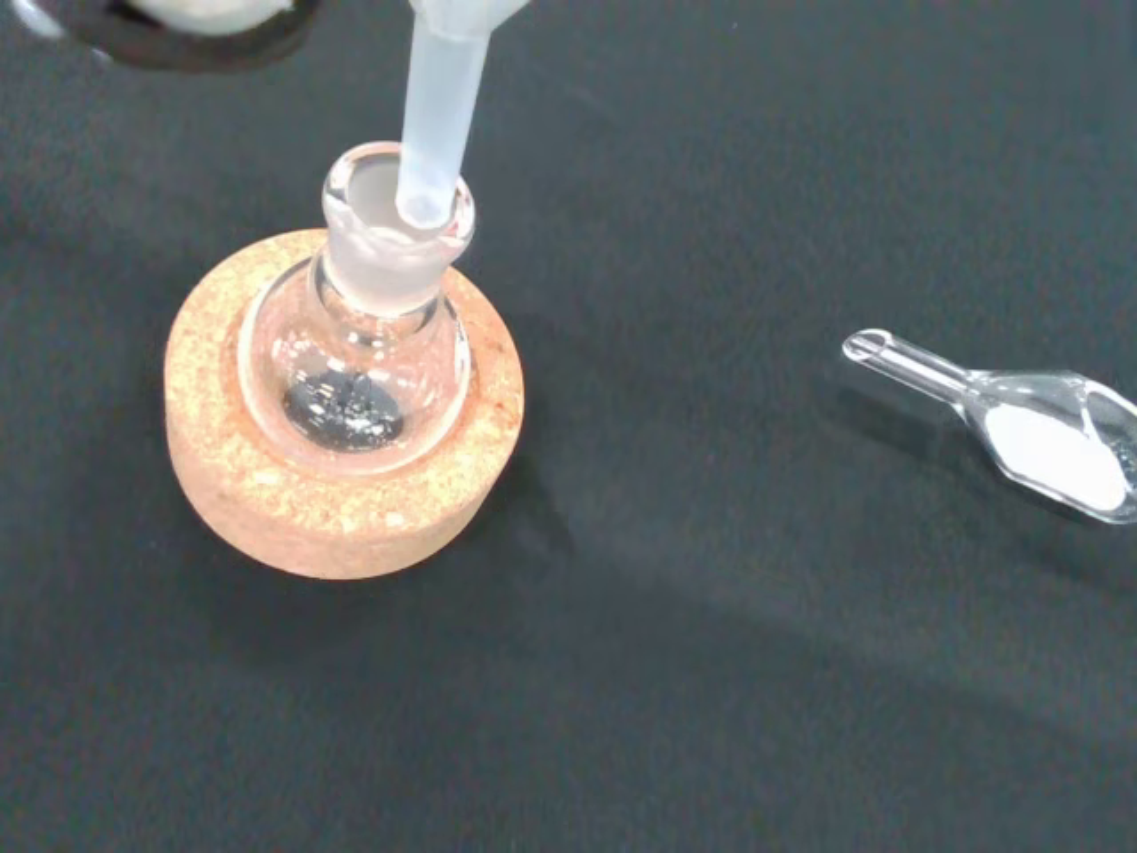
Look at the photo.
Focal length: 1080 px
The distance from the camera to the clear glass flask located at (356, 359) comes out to 222 millimetres.
